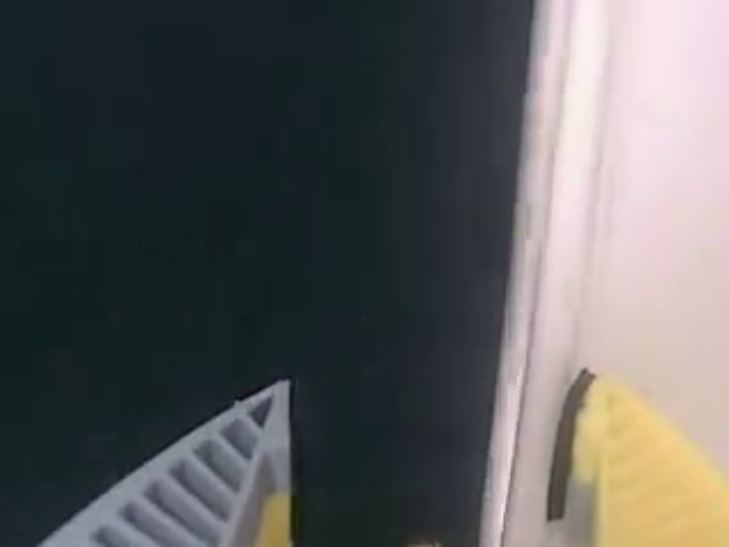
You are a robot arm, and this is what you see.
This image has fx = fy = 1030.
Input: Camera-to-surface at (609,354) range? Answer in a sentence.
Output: The depth is 13.4 cm.
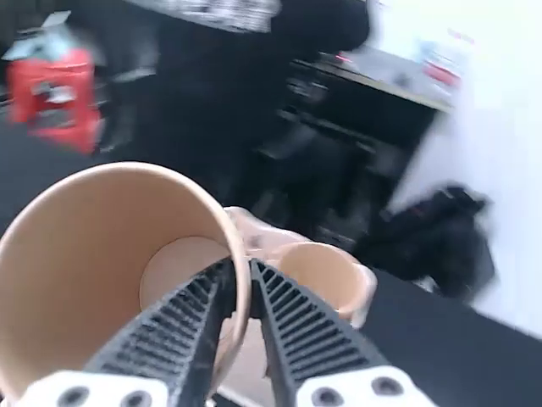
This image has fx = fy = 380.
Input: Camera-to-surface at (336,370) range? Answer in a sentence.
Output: The depth is 8.5 cm.
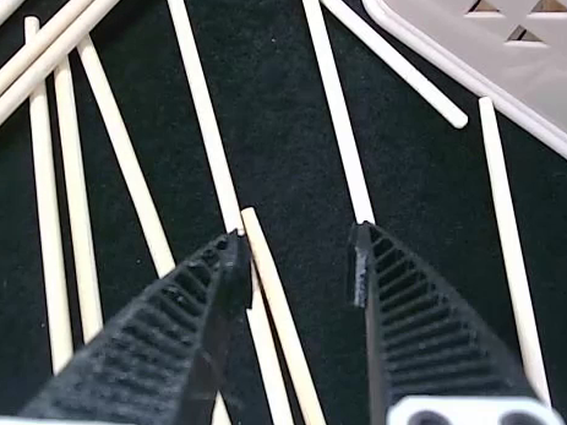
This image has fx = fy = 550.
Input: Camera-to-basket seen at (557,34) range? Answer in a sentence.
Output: The depth is 15.6 cm.
